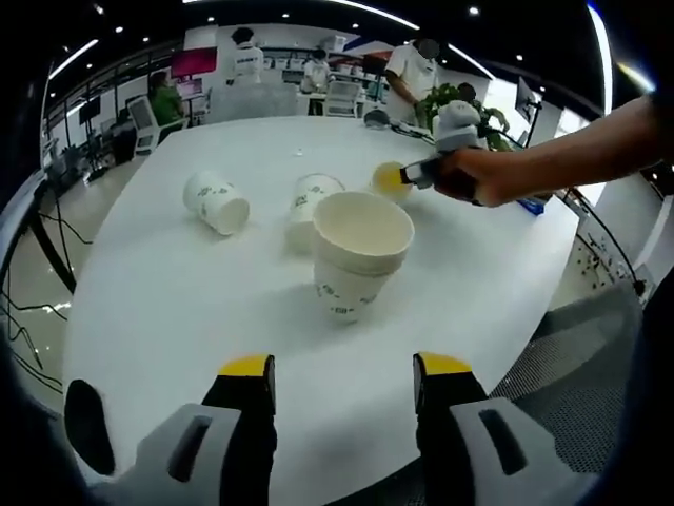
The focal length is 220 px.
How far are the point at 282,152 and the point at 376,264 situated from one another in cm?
48.7

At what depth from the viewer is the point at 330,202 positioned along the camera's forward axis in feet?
0.542

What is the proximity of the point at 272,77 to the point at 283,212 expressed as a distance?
2.850m

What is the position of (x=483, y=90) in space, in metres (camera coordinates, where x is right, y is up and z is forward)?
(3.519, 4.030, 3.559)

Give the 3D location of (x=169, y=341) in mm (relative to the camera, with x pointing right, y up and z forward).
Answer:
(-167, -85, 153)

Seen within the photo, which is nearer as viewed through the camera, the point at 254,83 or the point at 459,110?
the point at 459,110

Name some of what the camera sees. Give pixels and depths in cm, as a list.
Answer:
- round white table [158,316]: 16.6 cm

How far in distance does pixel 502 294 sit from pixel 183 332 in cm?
40.3

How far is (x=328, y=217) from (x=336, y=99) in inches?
116.63

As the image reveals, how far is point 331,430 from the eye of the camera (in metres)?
0.132

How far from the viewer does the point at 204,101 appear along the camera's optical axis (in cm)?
207.3

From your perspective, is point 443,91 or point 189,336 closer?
point 189,336

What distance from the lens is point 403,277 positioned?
0.261 meters

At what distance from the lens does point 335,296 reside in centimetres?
16.5

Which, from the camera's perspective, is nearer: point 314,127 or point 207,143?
point 207,143

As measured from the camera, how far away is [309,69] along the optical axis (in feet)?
9.336

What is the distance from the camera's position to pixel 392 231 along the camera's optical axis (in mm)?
169

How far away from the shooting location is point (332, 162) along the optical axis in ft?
1.601
